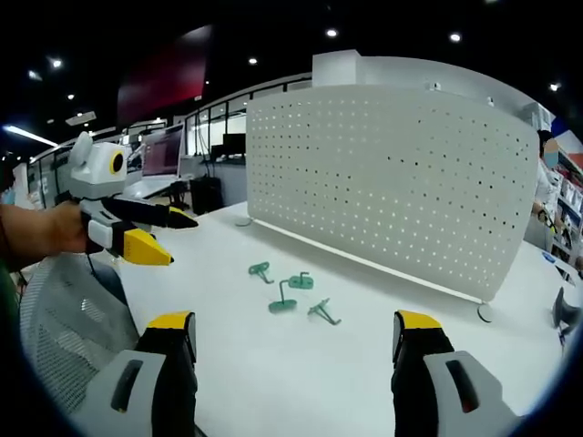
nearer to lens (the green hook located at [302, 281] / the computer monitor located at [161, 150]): green hook
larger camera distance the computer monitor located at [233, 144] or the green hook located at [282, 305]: computer monitor
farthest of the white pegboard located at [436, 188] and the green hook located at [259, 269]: green hook
